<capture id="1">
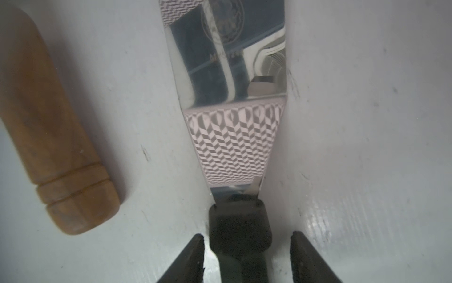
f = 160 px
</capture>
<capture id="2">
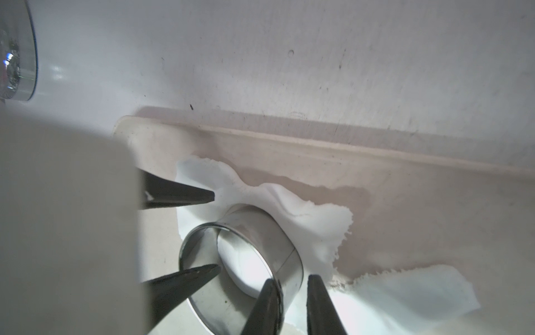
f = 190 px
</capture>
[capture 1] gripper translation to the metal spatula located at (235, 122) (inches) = left: 0.1, up: 2.4 and forward: 0.7
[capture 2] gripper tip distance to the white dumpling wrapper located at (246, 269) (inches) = 1.9
